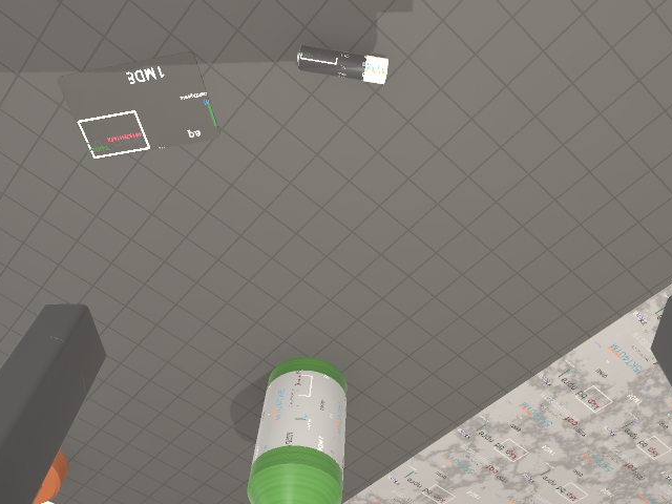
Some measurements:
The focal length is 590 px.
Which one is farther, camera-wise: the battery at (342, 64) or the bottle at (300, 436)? the bottle
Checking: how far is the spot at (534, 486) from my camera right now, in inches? 74.9 inches
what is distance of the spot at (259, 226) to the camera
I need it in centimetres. 40.5 centimetres
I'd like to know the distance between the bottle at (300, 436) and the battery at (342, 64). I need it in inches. 9.6 inches
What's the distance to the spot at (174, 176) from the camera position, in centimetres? 38.8 centimetres
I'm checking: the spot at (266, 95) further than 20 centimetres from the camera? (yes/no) yes
